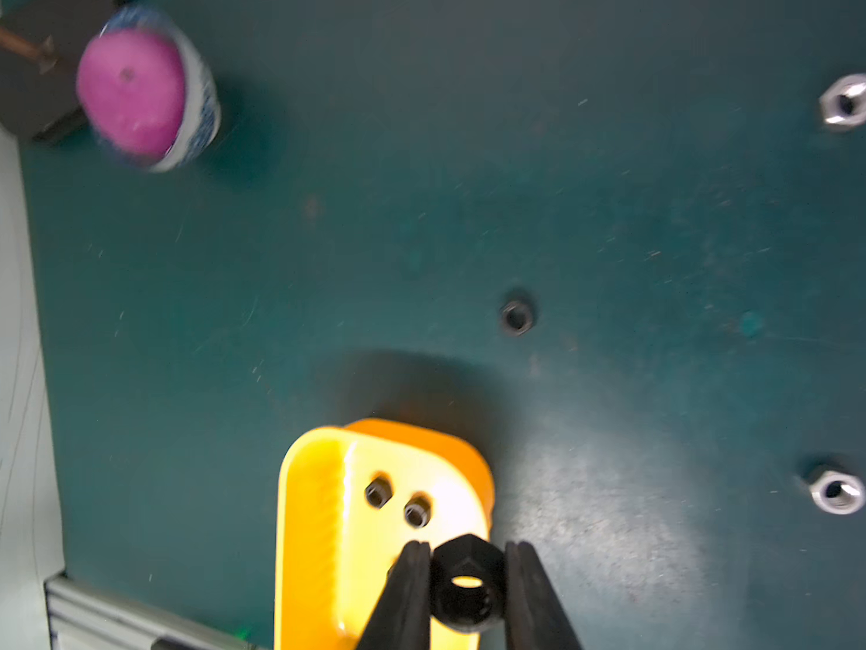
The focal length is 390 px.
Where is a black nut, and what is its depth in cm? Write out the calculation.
Location: (468, 601)
Endpoints: (430, 583), (506, 583)
Apparent size = 506 - 430 = 76 px
Actual size ≈ 1.6 cm
Distance = focal length · actual size / apparent size = 390 · 1.6 / 76 = 8.2 cm
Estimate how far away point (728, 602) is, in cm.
26.6
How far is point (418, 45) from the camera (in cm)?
30.4
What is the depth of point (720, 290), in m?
0.254
